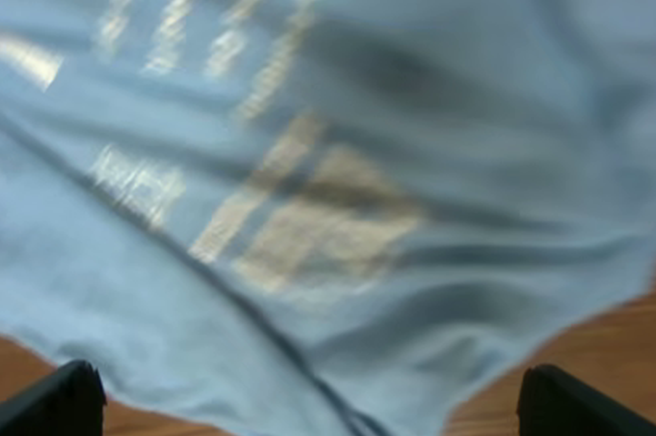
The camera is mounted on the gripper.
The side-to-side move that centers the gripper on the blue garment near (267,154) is two centimetres to the left.
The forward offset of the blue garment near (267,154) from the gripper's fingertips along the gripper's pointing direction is fourteen centimetres.
